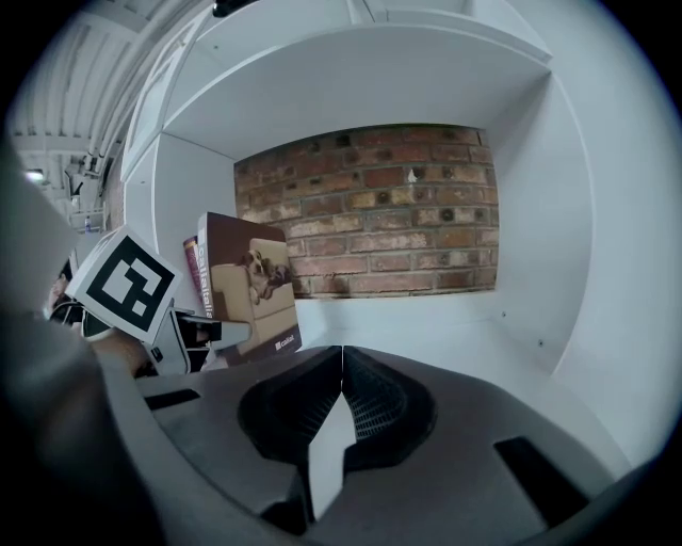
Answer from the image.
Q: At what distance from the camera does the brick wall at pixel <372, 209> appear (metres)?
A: Approx. 0.414 metres
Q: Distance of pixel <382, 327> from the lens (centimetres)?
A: Approx. 40.0 centimetres
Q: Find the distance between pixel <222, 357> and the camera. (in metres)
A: Approx. 0.151 metres
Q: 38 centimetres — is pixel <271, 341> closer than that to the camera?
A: Yes
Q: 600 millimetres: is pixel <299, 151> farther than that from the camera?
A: No
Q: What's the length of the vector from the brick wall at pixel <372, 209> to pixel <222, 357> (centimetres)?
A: Approx. 43.5 centimetres
